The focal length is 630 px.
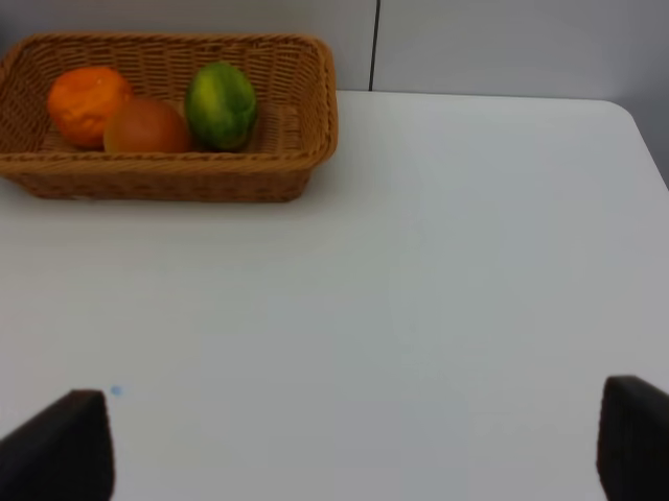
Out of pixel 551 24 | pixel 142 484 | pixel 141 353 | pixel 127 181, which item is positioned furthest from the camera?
pixel 551 24

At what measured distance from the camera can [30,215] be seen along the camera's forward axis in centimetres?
52.0

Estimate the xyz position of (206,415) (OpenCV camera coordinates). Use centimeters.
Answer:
(-8.4, 10.5, 40.8)

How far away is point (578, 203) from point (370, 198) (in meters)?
0.181

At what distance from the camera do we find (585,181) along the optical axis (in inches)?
22.78

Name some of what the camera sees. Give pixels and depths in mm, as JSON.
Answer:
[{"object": "light basket", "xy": [168, 168], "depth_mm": 477}]

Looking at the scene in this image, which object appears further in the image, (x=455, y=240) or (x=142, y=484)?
(x=455, y=240)

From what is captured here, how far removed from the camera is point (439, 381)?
17.00 inches

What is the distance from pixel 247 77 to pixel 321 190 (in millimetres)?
149

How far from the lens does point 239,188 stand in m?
0.520

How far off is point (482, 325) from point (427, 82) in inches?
11.49

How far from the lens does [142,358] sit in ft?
1.426

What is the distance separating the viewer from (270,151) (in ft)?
1.908

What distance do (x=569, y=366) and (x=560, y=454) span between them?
0.067 metres

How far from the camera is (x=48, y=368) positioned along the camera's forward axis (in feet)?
1.400

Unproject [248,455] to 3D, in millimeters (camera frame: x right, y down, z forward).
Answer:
(-55, 125, 392)

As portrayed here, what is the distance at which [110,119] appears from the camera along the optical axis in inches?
20.16

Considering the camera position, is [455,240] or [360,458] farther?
[455,240]
